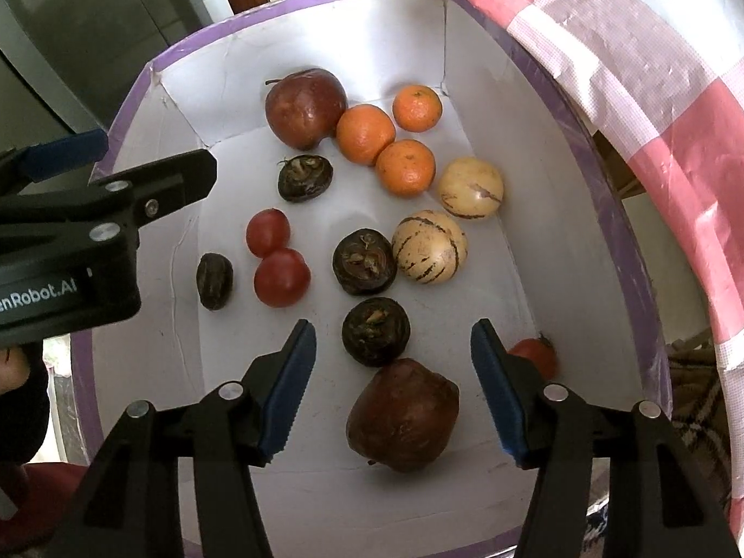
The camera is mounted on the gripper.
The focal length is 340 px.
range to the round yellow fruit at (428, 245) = 198 mm
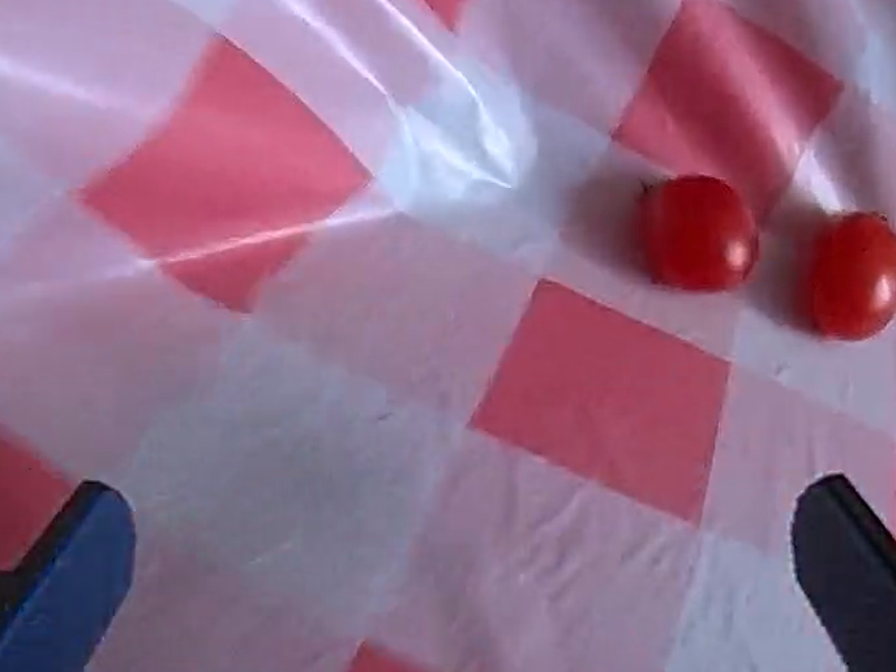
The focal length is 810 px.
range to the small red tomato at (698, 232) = 208 mm
